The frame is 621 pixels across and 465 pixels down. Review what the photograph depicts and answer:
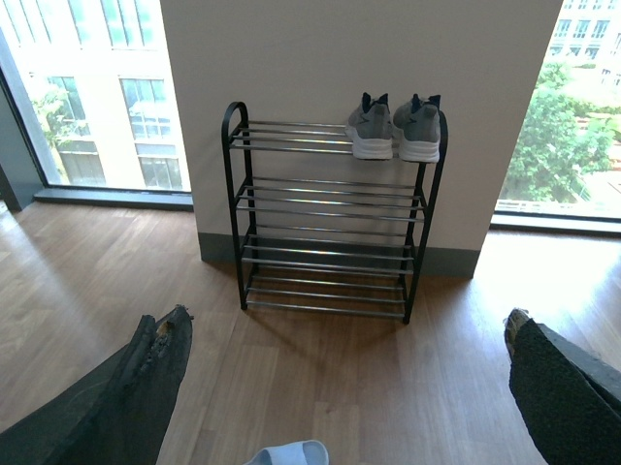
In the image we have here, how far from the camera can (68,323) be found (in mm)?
1051

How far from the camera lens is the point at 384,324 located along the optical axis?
1.038 metres

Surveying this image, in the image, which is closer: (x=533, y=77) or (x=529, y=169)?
(x=533, y=77)

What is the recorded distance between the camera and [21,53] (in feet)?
4.544

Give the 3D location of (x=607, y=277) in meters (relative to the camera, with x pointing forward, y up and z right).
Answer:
(1.189, -0.122, 0.926)

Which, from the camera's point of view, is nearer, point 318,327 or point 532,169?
point 318,327

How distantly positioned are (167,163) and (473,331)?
1270 millimetres

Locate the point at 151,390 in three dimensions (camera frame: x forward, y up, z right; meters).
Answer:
(0.079, -0.031, -0.032)

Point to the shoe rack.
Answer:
(292, 149)

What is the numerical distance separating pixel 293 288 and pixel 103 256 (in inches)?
26.35

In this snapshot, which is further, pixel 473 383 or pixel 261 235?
pixel 261 235

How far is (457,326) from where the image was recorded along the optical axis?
3.363ft

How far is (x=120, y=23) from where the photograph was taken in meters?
1.287

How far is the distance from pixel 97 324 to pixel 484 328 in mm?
1042

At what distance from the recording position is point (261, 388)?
34.59 inches

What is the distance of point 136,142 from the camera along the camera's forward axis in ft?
5.011

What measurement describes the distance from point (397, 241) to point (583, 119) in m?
0.732

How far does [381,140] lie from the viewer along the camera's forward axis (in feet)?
2.638
